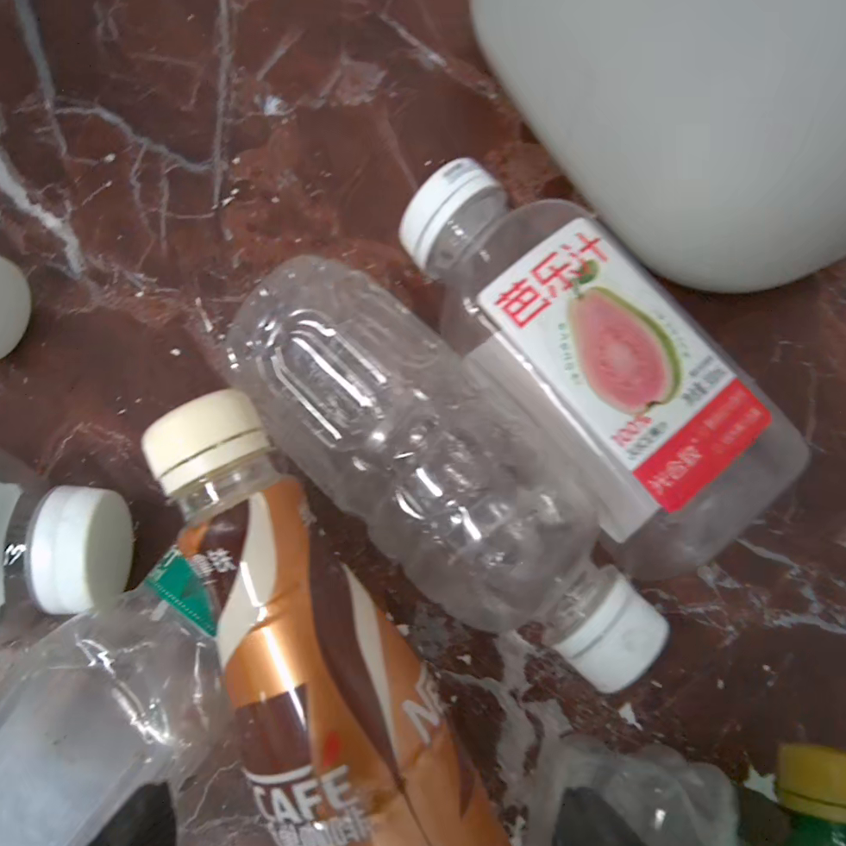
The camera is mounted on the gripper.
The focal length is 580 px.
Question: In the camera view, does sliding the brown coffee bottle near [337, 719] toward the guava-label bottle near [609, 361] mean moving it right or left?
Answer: right

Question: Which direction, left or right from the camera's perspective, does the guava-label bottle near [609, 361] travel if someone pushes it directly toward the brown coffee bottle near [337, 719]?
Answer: left

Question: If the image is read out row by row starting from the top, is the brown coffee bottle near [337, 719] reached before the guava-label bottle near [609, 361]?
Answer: no

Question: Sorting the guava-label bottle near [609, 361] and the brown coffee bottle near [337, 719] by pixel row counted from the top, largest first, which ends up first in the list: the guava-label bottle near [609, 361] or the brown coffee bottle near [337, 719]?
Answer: the brown coffee bottle

